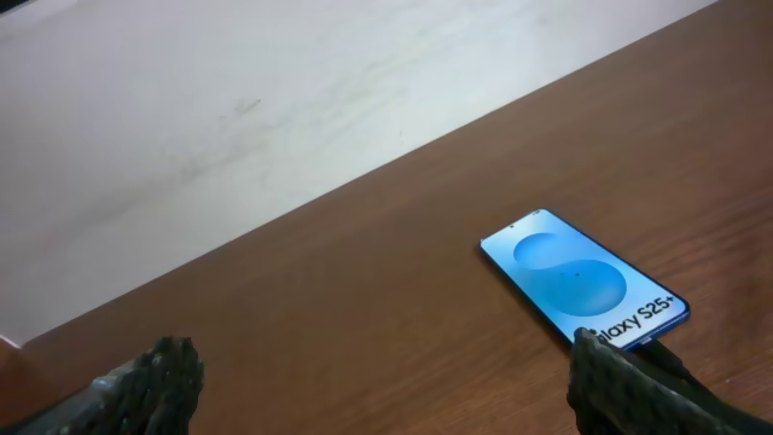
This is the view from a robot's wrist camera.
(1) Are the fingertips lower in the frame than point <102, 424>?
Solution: No.
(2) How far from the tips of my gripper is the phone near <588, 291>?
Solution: Around 23.8 cm to the phone near <588, 291>.
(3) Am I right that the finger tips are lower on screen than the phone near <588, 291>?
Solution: Yes.
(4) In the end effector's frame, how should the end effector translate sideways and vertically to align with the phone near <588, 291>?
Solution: The gripper should go 14.6 cm right and 9.9 cm down.
